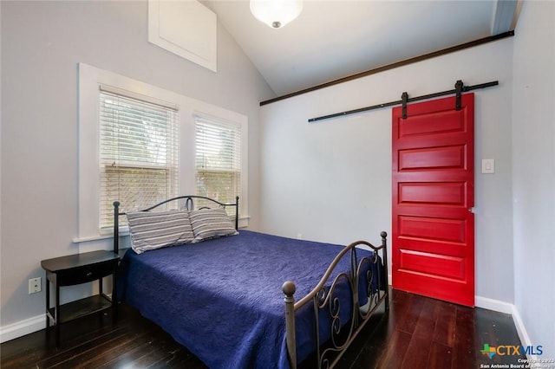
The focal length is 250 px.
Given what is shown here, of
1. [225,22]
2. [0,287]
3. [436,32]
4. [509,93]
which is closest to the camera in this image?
[0,287]

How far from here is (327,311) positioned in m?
1.43

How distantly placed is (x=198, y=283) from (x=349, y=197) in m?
2.19

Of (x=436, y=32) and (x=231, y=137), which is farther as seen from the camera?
(x=231, y=137)

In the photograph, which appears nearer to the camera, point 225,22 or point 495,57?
point 495,57

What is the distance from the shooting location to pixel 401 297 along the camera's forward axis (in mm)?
2598

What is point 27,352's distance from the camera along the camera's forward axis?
5.68ft

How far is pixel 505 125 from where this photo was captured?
2.28 meters

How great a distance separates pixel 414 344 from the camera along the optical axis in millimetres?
1803

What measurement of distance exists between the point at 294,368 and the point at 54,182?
2.34 meters

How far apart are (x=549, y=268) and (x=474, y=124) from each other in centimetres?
157

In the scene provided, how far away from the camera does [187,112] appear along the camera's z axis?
3055mm

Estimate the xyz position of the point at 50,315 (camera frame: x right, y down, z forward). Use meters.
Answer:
(-1.77, 1.03, 1.94)

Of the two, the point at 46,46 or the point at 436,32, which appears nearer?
the point at 46,46

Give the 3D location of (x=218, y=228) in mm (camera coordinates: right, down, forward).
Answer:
(-694, 511, 2895)

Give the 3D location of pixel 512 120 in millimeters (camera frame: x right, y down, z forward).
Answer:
(2107, -570, 2219)

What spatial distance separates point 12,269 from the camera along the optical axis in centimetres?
189

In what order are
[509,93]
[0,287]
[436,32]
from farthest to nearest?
[436,32] > [509,93] > [0,287]

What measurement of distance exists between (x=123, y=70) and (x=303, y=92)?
2263mm

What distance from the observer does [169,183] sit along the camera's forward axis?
9.56ft

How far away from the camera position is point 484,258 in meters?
2.37

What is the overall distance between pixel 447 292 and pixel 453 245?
48 centimetres

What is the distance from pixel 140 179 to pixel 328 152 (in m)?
2.32
